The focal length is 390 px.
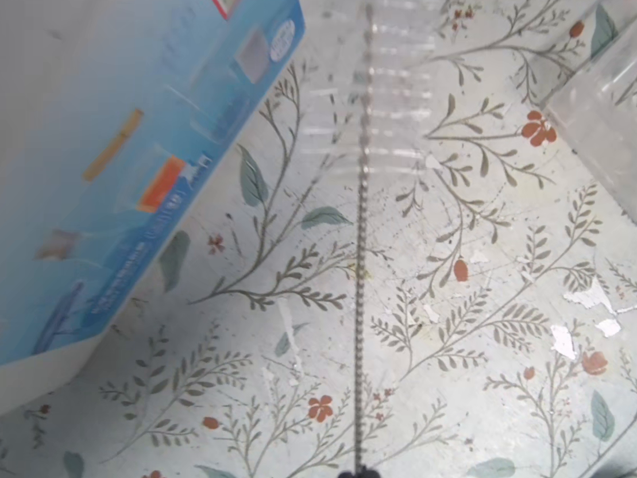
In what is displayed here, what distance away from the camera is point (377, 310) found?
0.670 feet

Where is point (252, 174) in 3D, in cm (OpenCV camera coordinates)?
(-3.5, -3.2, 22.2)

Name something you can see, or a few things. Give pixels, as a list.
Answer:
- thin twisted-wire rod [360, 298]

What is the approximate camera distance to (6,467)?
23.8 cm

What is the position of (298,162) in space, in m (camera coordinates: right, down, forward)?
(-0.010, -0.038, 0.218)

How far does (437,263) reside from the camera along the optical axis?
200 millimetres

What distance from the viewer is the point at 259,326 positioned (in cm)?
21.5

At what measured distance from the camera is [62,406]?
23.4 cm

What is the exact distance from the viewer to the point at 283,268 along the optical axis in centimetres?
21.5

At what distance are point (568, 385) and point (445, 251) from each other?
90 millimetres

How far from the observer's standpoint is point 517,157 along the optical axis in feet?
0.644

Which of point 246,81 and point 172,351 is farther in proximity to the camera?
point 172,351

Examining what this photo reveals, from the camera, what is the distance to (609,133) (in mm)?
185

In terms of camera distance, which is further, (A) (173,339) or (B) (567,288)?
(A) (173,339)

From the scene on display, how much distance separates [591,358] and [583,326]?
16 millimetres

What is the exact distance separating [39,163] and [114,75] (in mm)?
30

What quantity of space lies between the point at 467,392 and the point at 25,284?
194mm

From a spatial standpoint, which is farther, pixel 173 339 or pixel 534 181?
pixel 173 339
